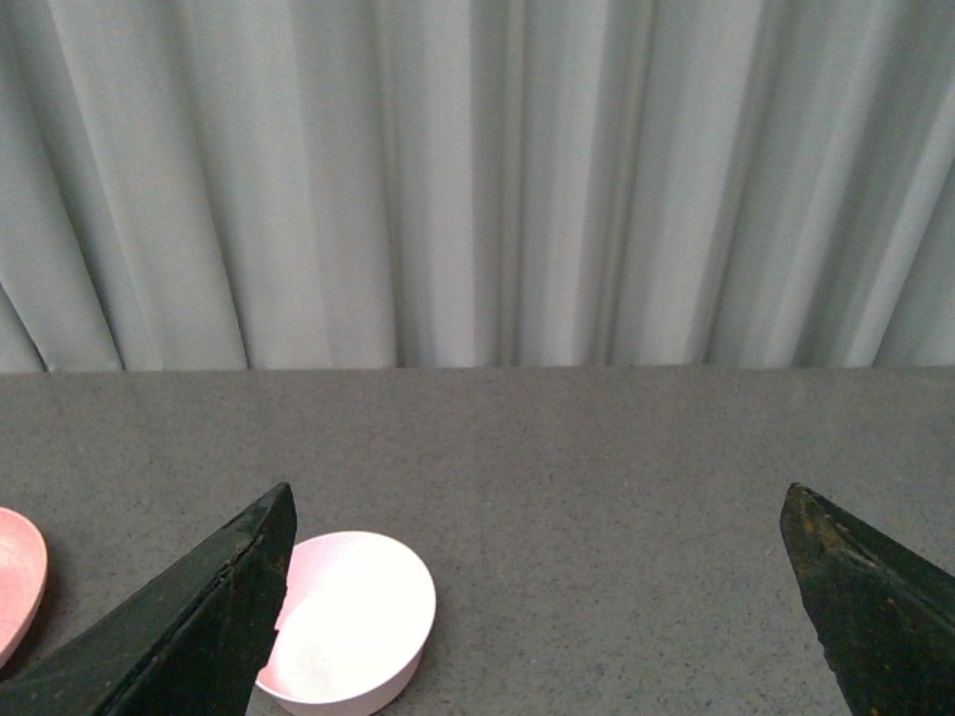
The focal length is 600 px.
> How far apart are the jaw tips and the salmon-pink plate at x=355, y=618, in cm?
35.9 cm
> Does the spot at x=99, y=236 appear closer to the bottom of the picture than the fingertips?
no
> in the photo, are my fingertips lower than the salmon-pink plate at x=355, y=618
no
